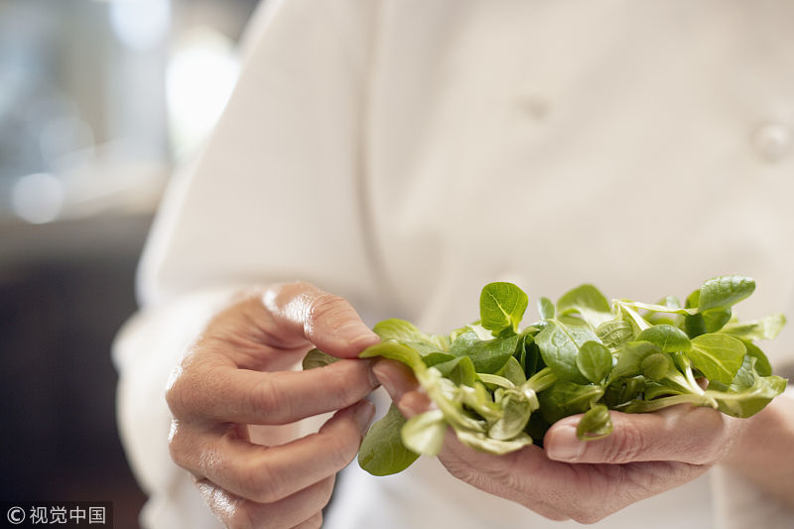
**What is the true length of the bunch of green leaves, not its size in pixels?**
Around 18.0 centimetres

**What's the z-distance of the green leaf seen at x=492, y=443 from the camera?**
Around 35.3 centimetres

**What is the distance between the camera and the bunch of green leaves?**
Around 36.4 centimetres

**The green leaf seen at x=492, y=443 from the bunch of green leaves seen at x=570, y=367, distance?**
Around 4.0 centimetres

